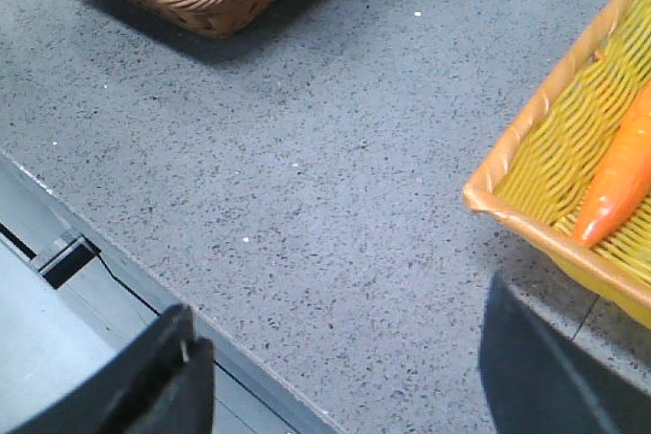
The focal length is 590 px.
<question>Work out how far the carrot located at x=641, y=151 is from the camera's viewpoint. [inches]</question>
<answer>13.0</answer>
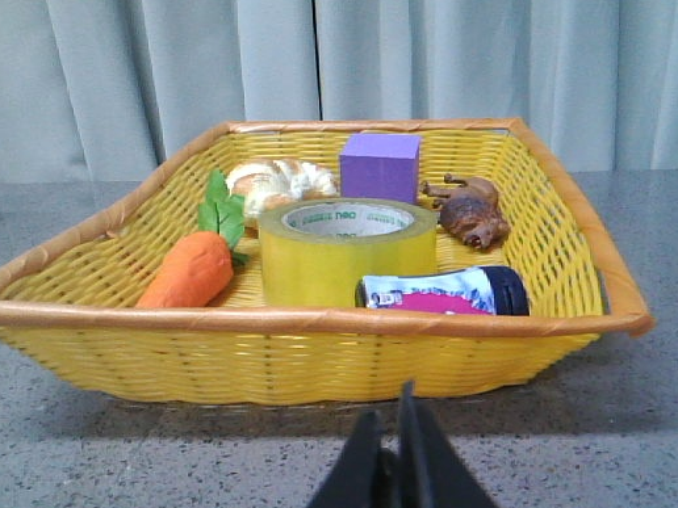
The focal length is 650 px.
<question>Work out how far the purple cube located at x=381, y=166 is from the camera's viewpoint. [inches]</question>
<answer>19.9</answer>
